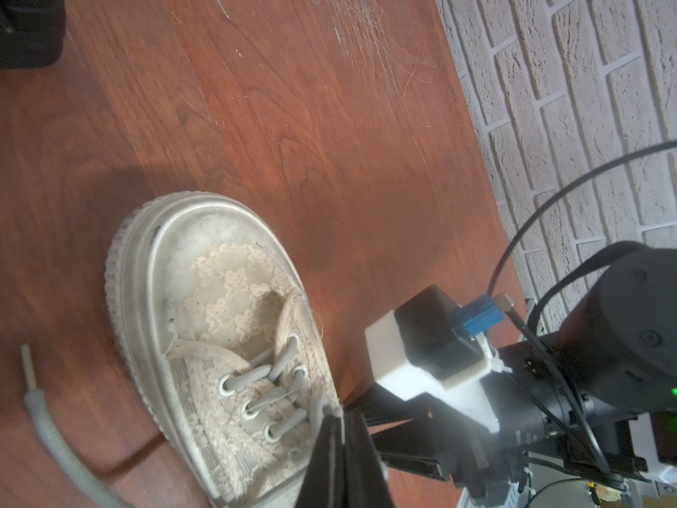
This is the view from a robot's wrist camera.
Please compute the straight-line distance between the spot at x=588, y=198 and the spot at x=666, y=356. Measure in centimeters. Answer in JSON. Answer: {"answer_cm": 51.0}
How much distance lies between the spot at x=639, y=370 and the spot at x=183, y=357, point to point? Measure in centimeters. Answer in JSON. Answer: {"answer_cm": 21.9}
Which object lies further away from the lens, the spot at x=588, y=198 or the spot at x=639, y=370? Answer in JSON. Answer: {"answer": "spot at x=588, y=198"}
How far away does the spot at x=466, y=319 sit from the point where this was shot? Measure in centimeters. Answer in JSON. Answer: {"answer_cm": 14.4}
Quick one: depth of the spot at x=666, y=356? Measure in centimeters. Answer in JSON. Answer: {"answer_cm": 12.4}
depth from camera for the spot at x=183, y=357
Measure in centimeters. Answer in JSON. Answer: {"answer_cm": 13.5}
